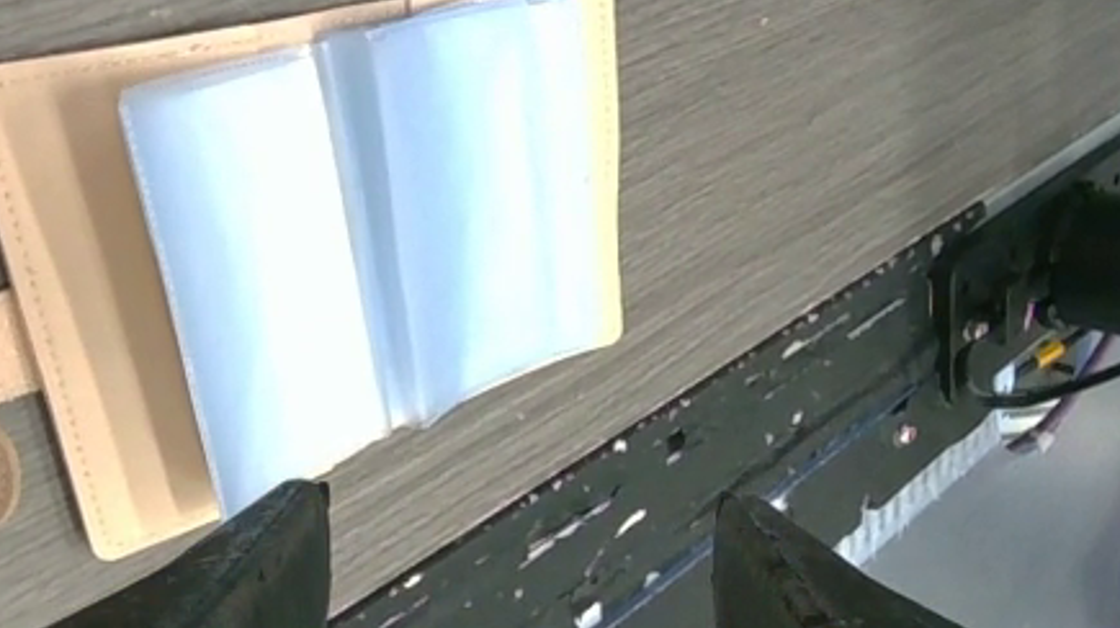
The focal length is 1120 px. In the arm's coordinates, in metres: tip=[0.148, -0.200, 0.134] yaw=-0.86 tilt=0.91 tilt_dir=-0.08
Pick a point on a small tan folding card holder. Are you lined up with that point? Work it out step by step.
Small tan folding card holder: pixel (68, 338)
Spot straight below the gripper: (169, 344)
Offset right in the image ≈ -0.016 m
Offset up in the image ≈ 0.002 m
Image right, in the arm's axes = (cos(yaw), sin(yaw)) = (cos(-0.86), sin(-0.86)) = (0.652, -0.758)
Image up, in the arm's axes = (-sin(yaw), cos(yaw)) = (0.758, 0.652)
Move = offset right × image right + offset up × image up = -0.016 × (0.652, -0.758) + 0.002 × (0.758, 0.652) = (-0.009, 0.013) m
Goal = tip + move = (0.148, -0.200) + (-0.009, 0.013) = (0.139, -0.187) m
Length of the move = √((-0.009)² + 0.013²) = 0.016 m
Lined up (within 0.02 m)? 0.016 < 0.02, so yes
